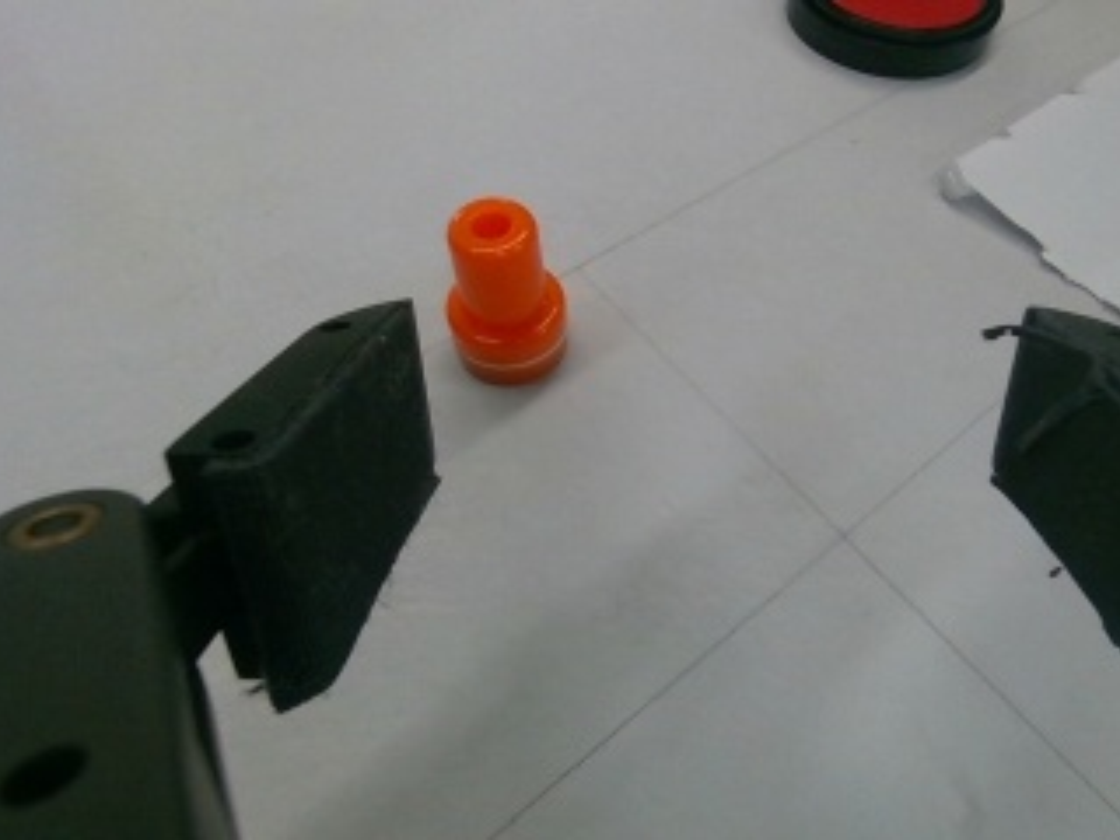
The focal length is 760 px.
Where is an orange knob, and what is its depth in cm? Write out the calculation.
Location: (509, 299)
Endpoints: (507, 201), (507, 383)
Apparent size = 383 - 201 = 182 px
Physical size ≈ 3.8 cm
Distance from the camera = focal length * physical size / apparent size = 760 * 3.8 / 182 = 15.9 cm
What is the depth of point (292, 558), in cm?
7.2
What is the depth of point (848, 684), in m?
0.138
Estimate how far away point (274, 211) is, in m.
0.192
